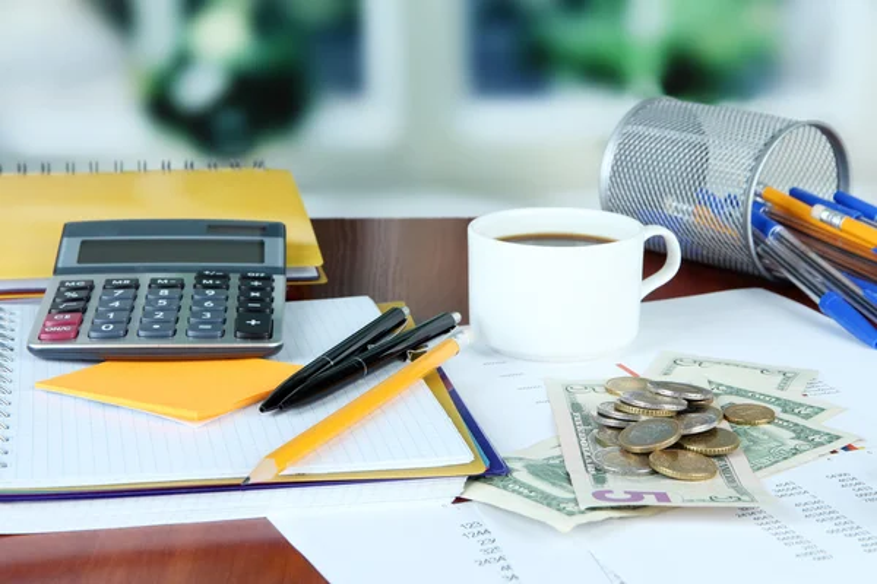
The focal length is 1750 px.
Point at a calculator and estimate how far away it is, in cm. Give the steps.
Location: (165, 289)
Edge pixels: (40, 307), (285, 278)
Size in the image = √((285 - 40)² + (307 - 278)²) = 247 px
Actual size ≈ 10.8 cm
Distance from the camera = focal length · actual size / size in the image = 1750 · 10.8 / 247 = 76.5 cm
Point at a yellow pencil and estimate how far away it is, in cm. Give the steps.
Location: (355, 410)
Edge pixels: (244, 483), (467, 335)
Size in the image = √((467 - 244)² + (483 - 335)²) = 268 px
Actual size ≈ 9.9 cm
Distance from the camera = focal length · actual size / size in the image = 1750 · 9.9 / 268 = 64.6 cm
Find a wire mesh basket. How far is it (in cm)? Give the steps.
Location: (714, 174)
Edge pixels: (600, 180), (848, 168)
Size in the image = √((848 - 600)² + (180 - 168)²) = 248 px
Actual size ≈ 12.9 cm
Distance from the camera = focal length · actual size / size in the image = 1750 · 12.9 / 248 = 91.0 cm
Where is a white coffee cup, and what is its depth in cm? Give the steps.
Location: (560, 282)
Edge pixels: (469, 292), (678, 269)
Size in the image = √((678 - 469)² + (292 - 269)²) = 210 px
Actual size ≈ 9.0 cm
Distance from the camera = focal length · actual size / size in the image = 1750 · 9.0 / 210 = 75.0 cm
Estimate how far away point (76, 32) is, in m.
1.219
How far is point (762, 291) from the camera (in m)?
0.867
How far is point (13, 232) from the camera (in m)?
0.859
